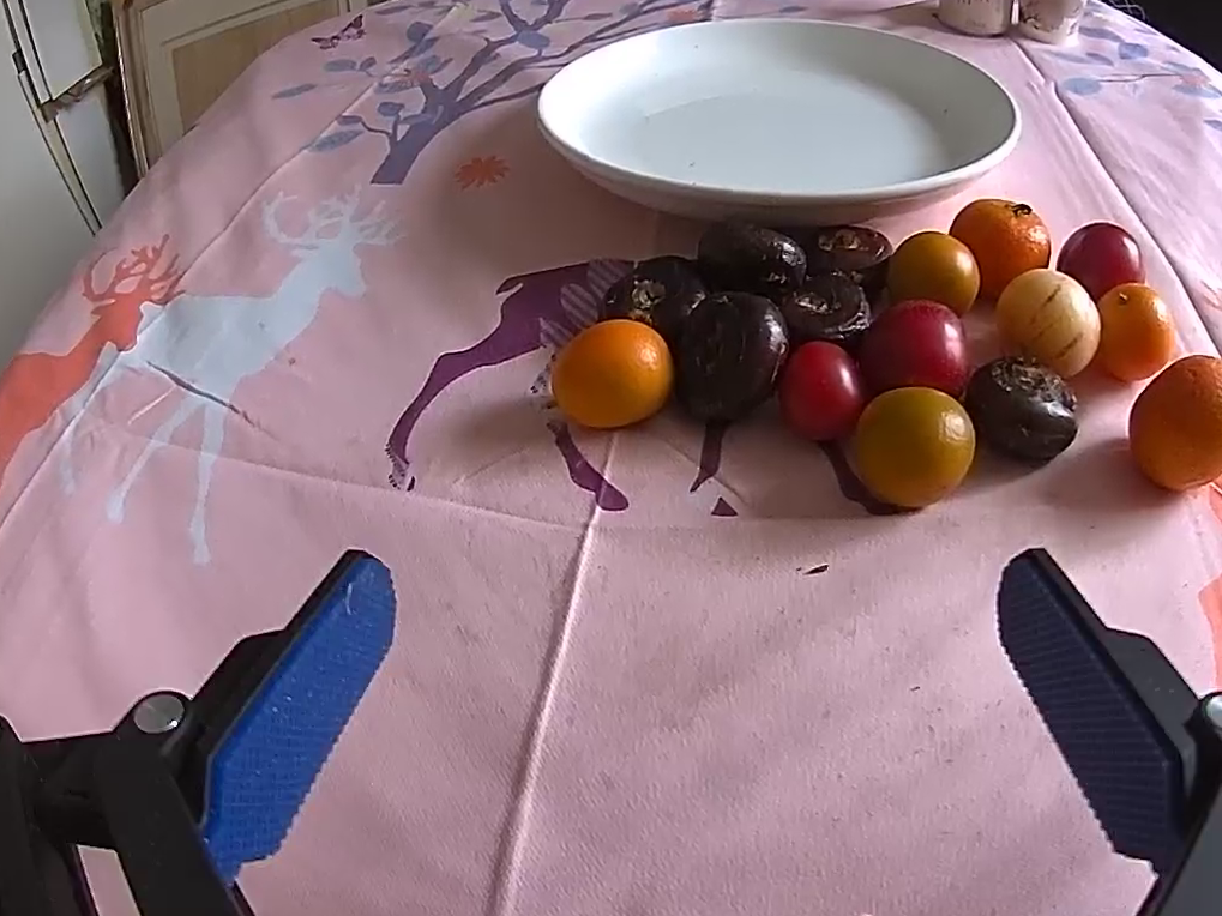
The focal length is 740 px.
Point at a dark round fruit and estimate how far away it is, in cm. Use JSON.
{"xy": [734, 341], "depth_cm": 24.0}
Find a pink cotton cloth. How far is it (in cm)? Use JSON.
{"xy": [693, 752], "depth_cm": 16.4}
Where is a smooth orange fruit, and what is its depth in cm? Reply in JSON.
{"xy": [1193, 416], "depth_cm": 19.2}
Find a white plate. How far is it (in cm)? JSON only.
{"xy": [787, 119], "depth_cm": 40.5}
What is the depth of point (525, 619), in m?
0.197
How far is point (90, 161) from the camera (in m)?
1.089
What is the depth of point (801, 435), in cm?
24.0
